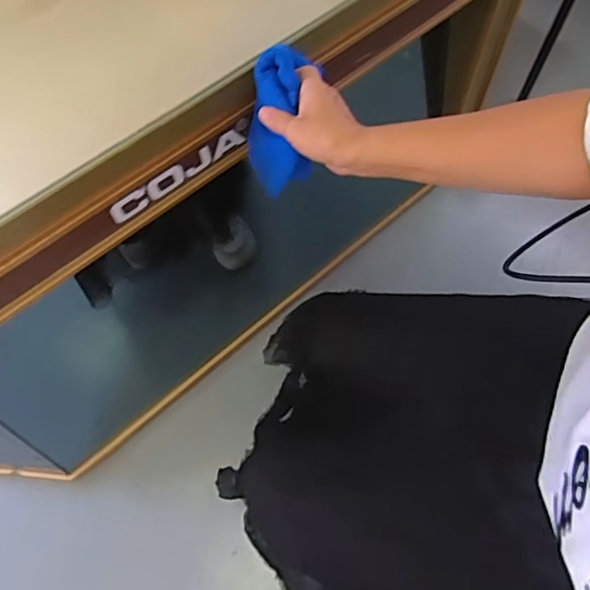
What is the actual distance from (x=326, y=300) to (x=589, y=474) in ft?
1.436

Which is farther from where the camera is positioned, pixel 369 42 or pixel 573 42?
pixel 573 42

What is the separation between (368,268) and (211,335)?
38.0 centimetres

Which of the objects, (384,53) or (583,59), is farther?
(583,59)

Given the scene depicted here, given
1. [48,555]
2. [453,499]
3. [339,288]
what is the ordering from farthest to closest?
1. [48,555]
2. [339,288]
3. [453,499]

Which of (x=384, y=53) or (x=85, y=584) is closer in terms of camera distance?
(x=384, y=53)

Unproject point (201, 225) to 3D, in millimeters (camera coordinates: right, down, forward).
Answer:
(-208, -159, 1178)

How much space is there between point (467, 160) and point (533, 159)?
49mm

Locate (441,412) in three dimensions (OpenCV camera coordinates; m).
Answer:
(0.138, 0.106, 0.556)

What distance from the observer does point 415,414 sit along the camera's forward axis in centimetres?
57.1

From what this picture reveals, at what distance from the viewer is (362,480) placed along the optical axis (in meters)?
0.556

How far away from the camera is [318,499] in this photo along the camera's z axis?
0.569 m

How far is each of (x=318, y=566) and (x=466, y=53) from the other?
85.7cm

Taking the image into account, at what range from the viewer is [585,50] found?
1291mm

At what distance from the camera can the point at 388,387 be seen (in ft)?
1.972

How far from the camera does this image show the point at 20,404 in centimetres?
104.8

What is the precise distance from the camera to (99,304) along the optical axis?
3.681ft

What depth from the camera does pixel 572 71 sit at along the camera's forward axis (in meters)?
1.304

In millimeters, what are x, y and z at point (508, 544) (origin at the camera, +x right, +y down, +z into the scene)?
(163, 185, 470)

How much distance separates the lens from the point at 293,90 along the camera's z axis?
50.8cm

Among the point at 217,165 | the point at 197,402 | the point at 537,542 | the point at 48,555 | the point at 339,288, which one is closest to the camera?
the point at 537,542

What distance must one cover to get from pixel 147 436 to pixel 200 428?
97mm

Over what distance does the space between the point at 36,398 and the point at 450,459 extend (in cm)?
83.4
